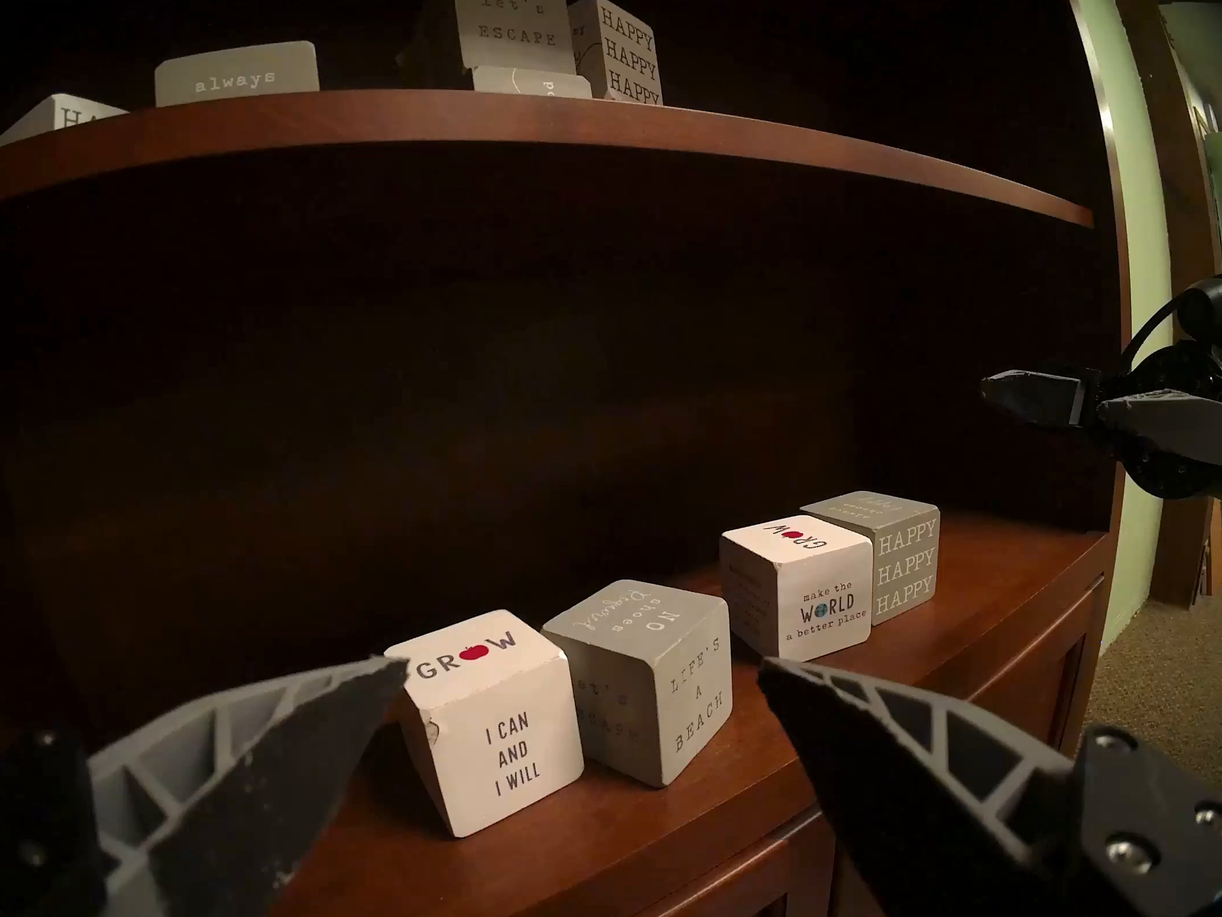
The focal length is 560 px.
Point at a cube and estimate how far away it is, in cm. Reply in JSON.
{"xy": [645, 646], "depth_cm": 27.0}
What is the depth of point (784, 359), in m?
0.608
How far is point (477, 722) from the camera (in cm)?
25.2
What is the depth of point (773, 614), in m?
0.354
